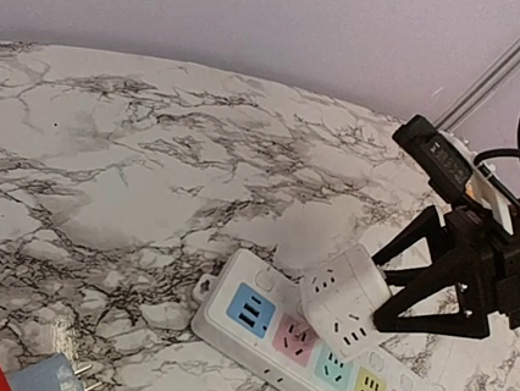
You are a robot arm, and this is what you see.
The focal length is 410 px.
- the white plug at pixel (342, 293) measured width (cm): 6
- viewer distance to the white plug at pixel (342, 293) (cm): 26
